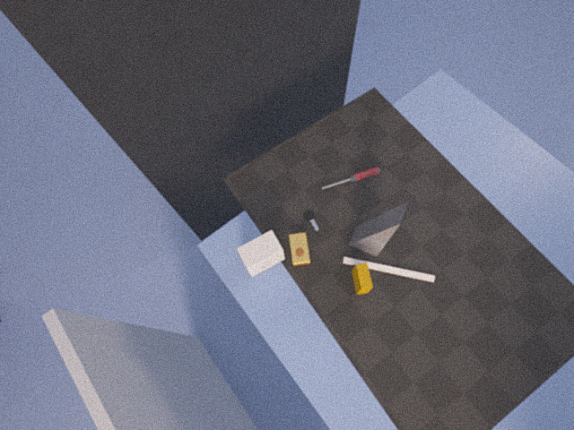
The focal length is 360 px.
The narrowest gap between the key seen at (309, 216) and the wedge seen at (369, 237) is 7 cm.
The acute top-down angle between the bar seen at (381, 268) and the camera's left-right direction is 13 degrees.
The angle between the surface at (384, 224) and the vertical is 18 degrees.
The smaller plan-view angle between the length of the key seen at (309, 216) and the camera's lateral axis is 64 degrees.
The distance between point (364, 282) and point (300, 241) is 15 cm.
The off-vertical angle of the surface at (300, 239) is 90 degrees.
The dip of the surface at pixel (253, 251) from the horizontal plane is 0 degrees.
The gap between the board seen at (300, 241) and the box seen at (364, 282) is 8 cm.
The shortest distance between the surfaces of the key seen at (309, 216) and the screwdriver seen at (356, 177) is 5 cm.
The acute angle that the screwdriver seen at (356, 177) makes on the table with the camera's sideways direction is 19 degrees.
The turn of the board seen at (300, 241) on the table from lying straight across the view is 82 degrees.
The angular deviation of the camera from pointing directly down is 22 degrees.
